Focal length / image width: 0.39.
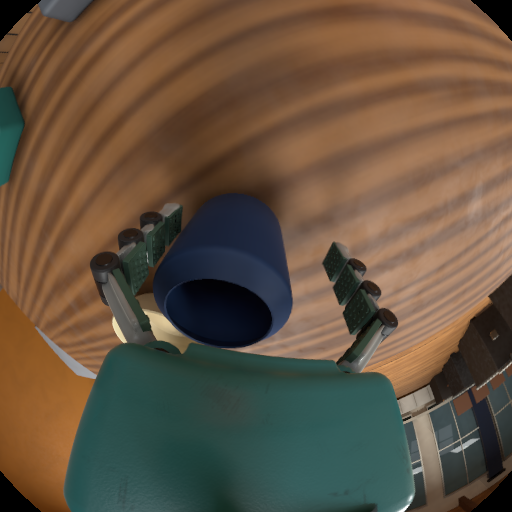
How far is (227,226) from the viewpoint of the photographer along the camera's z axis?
0.331ft

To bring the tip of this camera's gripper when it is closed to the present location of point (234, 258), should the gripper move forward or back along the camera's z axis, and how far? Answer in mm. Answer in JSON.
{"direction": "back", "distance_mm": 64}

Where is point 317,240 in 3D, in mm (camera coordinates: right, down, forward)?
(56, -14, 177)

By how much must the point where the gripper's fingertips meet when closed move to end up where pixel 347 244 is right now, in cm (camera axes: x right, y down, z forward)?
(8.6, 0.5, 3.0)

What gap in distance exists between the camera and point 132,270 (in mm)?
81

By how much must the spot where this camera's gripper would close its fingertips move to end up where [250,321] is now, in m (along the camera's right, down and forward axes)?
(-0.005, 0.063, -0.009)

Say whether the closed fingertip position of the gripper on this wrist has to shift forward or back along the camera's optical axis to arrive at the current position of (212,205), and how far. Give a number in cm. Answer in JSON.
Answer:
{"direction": "back", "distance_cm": 1.8}

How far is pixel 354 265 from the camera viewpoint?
0.408ft

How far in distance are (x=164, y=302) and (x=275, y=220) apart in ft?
0.31

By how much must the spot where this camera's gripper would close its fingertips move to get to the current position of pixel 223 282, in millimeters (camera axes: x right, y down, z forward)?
(-30, 39, 29)

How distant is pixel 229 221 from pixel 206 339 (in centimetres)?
7.9

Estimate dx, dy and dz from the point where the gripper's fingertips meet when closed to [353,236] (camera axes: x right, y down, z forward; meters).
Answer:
(0.090, -0.003, 0.024)

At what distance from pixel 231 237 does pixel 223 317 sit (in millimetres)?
78

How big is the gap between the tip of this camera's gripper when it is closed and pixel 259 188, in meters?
0.04

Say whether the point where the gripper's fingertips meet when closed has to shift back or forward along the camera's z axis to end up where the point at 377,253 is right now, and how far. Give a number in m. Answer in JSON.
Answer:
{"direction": "forward", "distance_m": 0.034}

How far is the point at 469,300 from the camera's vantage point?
0.778 ft

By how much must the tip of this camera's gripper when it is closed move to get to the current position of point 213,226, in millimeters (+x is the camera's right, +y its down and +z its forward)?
(-23, 0, -48)

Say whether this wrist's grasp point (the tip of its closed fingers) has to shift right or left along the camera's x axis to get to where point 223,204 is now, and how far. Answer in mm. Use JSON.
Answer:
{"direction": "left", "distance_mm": 22}

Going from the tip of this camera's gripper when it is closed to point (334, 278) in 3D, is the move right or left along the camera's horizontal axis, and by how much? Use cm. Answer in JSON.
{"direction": "right", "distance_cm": 5.7}

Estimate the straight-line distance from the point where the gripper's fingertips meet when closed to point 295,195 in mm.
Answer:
45
